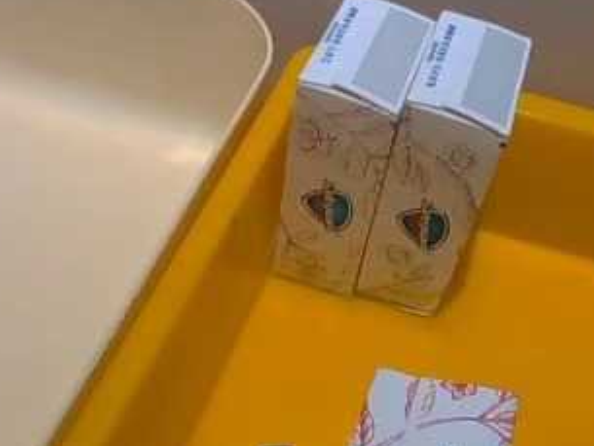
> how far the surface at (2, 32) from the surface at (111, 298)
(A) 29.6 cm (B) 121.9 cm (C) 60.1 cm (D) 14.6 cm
D
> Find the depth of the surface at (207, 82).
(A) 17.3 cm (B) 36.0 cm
B
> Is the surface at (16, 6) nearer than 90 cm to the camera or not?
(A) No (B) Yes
B
